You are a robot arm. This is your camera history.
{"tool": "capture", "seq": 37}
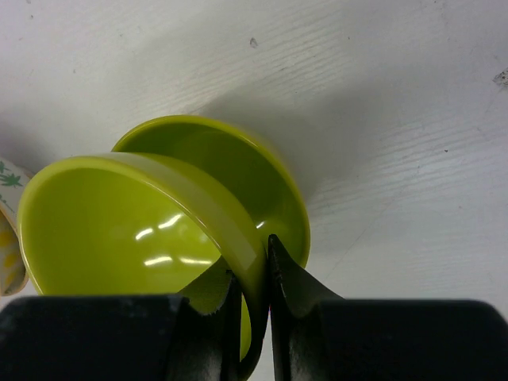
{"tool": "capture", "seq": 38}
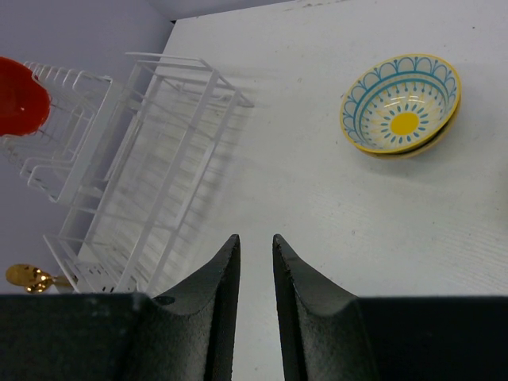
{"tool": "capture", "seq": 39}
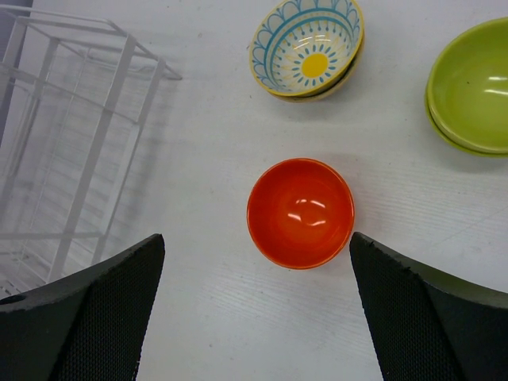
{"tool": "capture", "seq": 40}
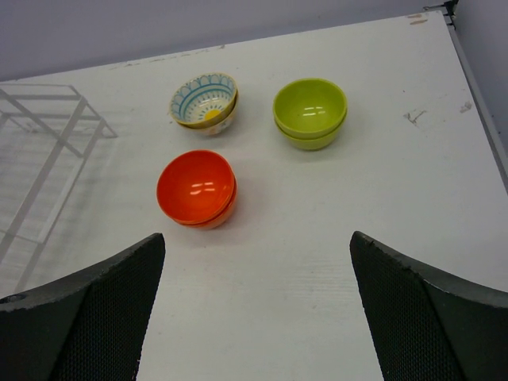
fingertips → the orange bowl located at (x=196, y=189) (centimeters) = 34.9
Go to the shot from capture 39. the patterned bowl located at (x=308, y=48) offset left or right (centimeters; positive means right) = 5.8
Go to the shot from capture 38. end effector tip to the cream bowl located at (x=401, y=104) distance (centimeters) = 31.3
